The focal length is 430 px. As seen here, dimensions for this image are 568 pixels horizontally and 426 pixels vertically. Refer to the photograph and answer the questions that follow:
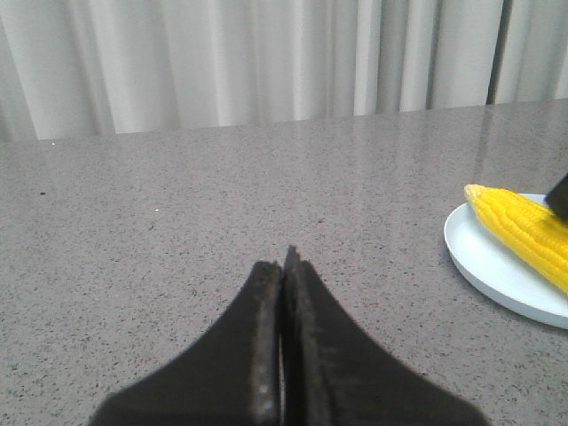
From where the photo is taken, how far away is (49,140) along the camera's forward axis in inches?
28.65

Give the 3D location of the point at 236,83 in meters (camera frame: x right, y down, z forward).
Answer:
(-0.081, -0.184, 0.733)

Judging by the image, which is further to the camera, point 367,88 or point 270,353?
point 367,88

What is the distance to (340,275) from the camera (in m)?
0.384

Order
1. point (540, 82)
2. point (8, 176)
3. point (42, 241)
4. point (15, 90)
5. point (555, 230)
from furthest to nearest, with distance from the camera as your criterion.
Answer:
point (540, 82) > point (15, 90) > point (8, 176) > point (42, 241) > point (555, 230)

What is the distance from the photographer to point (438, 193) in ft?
1.666

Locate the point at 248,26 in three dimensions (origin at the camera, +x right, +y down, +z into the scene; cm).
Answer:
(-5.9, -26.8, 70.2)

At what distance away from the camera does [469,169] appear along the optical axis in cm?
56.3

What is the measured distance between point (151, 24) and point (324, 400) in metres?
0.721

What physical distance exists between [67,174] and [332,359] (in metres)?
0.618

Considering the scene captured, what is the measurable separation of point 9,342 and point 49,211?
211 mm

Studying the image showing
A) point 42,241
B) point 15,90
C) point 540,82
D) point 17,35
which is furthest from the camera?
point 540,82

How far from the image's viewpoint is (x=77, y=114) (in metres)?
0.737

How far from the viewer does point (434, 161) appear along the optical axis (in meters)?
0.589

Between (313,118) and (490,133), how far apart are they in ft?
0.939

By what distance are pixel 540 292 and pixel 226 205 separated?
1.047 feet

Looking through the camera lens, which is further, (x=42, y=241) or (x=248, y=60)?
(x=248, y=60)

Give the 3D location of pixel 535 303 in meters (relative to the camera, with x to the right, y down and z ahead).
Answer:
(0.194, 0.086, 0.340)

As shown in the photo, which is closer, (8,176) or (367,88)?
(8,176)

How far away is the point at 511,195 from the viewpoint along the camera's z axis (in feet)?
1.310

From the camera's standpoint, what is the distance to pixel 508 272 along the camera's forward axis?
372 millimetres

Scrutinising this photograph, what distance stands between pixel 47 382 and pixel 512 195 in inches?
15.85

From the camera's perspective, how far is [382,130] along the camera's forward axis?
2.314ft
